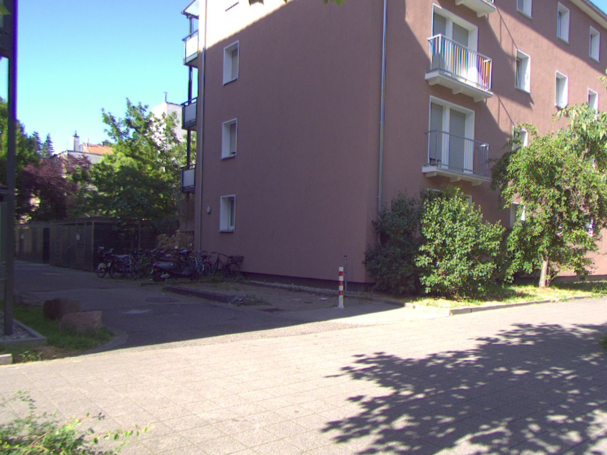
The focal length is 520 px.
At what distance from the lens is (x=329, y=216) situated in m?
15.5

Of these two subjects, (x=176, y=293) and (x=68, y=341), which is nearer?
(x=68, y=341)

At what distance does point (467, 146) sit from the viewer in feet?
58.0

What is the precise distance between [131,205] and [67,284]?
8.56m

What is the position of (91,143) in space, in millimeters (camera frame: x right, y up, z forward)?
(-29555, 11276, 74535)

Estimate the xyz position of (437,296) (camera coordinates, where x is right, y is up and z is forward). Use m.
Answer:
(3.47, -1.71, 13.08)

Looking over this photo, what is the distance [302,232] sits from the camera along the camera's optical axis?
16.4m

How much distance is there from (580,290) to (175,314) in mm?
12792

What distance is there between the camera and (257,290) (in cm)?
1498

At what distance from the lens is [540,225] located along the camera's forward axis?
592 inches

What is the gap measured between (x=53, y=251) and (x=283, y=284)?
17.5 metres

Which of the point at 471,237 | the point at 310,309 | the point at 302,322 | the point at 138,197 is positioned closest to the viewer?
the point at 302,322

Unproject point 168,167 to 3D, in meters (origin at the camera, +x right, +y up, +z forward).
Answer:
(-7.14, 3.07, 28.07)

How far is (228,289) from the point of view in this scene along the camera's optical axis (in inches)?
605

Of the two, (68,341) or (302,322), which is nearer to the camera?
(68,341)

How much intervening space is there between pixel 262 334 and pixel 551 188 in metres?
11.0

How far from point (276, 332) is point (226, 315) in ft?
6.87

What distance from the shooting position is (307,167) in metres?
16.4

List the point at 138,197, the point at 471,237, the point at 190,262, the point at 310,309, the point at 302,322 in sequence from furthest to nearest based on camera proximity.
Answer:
the point at 138,197
the point at 190,262
the point at 471,237
the point at 310,309
the point at 302,322

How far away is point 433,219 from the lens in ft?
42.0

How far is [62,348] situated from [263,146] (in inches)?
494

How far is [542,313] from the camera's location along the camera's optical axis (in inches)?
444

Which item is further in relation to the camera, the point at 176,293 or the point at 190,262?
the point at 190,262
